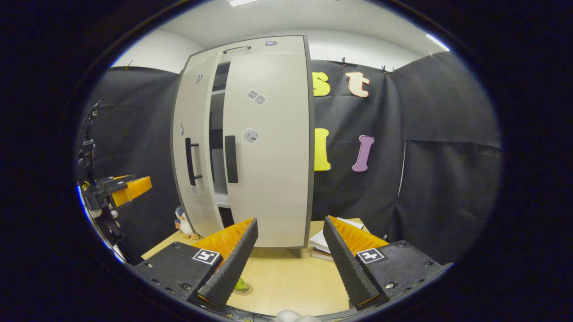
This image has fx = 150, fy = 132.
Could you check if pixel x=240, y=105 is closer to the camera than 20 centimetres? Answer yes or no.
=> No
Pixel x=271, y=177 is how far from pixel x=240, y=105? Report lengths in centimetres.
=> I'd say 25.6 centimetres.
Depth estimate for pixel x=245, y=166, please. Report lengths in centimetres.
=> Its depth is about 39.9 centimetres.
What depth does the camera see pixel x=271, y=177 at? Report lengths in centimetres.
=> Depth: 41.5 centimetres.
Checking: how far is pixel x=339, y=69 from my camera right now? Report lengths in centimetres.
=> Roughly 82.5 centimetres from the viewpoint.
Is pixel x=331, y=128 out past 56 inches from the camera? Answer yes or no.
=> No
